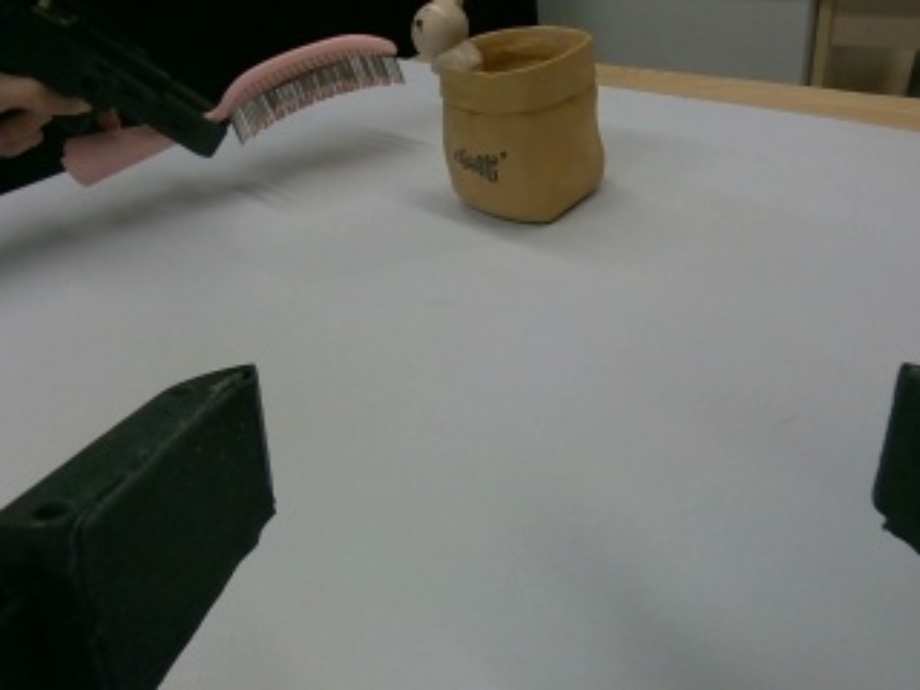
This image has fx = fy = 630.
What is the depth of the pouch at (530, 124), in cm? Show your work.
Actual span ≈ 7.5 cm
Opposite edges: (443, 129), (595, 121)
Apparent span = √((595 - 443)² + (129 - 121)²) = 152 px
Distance = focal length · actual span / apparent span = 630 · 7.5 / 152 = 31.1 cm
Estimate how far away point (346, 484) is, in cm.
20.6
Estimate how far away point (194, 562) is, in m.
0.073
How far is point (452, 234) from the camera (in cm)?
32.7
